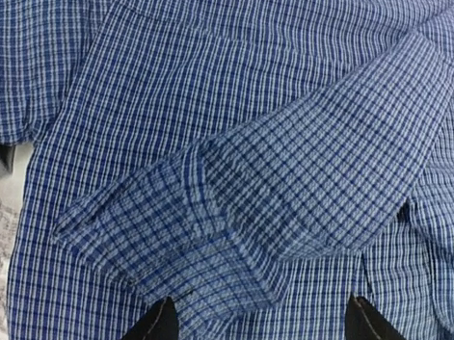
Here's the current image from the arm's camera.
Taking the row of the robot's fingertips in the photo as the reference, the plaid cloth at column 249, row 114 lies above it.
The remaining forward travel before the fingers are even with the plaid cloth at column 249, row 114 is 16 centimetres.
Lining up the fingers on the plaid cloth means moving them 1 centimetre left and 1 centimetre up.
